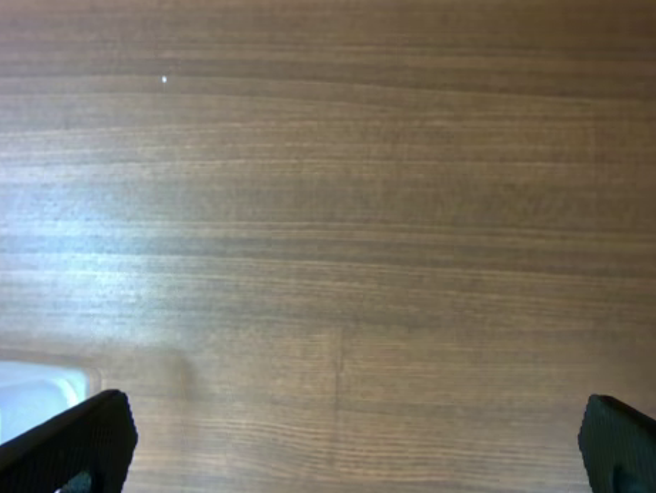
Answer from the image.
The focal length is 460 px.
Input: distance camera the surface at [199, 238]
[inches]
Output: 13.1 inches
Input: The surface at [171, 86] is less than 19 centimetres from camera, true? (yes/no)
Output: No
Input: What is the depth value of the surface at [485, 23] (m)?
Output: 0.310 metres
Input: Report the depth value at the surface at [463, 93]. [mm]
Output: 310 millimetres
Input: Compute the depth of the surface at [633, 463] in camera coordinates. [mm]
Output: 74 millimetres
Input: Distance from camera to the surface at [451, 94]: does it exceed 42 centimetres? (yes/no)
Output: No
